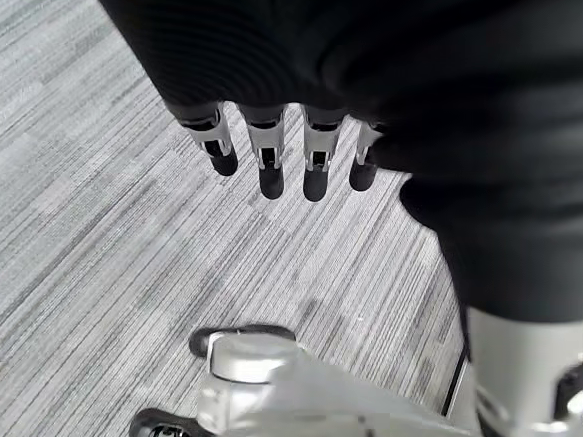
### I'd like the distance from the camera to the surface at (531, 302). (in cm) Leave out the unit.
5.8

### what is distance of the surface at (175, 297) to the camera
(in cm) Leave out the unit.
55.4

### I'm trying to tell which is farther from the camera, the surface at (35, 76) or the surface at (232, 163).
surface at (35, 76)

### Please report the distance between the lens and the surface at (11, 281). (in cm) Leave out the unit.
50.0

